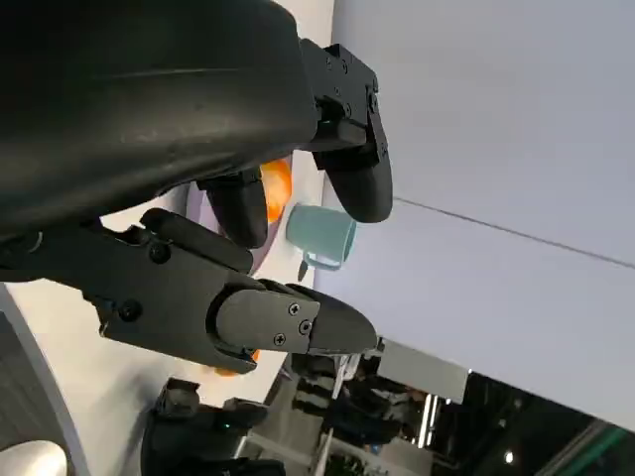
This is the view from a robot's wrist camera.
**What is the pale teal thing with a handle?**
A mug

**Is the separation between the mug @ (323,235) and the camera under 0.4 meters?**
Nope

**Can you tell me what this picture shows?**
A black robotic gripper is in front of a white table with a cup and some orange items on it, beside a plain pale wall.

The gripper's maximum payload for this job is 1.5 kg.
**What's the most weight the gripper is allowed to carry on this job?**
The gripper may carry at most 1.5 kg.

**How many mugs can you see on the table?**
One mug

